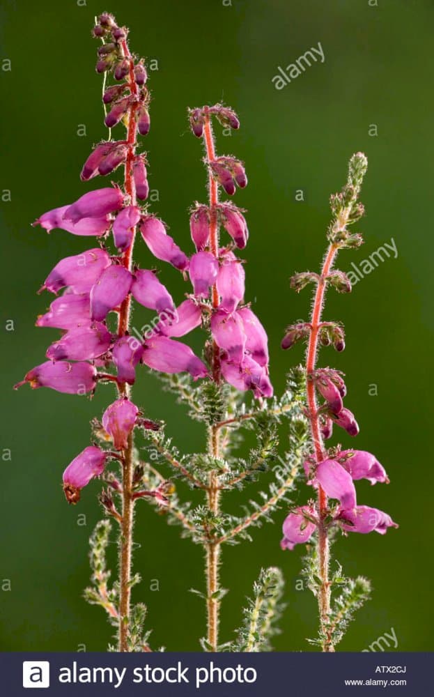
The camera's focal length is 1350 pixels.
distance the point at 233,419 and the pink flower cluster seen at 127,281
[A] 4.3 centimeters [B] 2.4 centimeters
B
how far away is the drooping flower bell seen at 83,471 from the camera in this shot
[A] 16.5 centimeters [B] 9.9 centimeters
A
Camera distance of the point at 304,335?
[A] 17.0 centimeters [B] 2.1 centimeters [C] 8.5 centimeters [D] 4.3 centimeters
A
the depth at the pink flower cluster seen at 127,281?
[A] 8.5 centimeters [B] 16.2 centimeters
B
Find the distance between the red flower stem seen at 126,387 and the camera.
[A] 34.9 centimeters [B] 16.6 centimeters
B
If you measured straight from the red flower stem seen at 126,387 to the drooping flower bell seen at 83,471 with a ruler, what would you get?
1.2 centimeters
